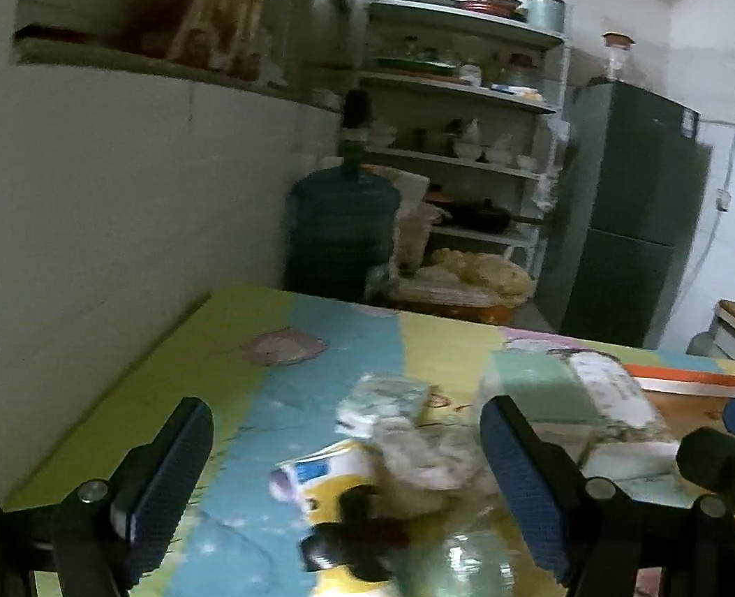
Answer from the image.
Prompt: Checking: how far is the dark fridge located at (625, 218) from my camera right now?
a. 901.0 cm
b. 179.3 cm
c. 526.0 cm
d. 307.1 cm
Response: b

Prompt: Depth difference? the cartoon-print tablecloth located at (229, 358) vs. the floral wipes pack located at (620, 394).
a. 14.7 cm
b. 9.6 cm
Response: b

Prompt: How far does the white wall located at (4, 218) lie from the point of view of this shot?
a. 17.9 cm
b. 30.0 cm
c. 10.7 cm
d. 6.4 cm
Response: a

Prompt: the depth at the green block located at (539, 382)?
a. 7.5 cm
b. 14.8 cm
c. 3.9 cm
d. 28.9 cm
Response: d

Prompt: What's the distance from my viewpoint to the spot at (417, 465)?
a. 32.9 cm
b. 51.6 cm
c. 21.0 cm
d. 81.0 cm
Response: c

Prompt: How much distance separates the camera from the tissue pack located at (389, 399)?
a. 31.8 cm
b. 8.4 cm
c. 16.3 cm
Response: a

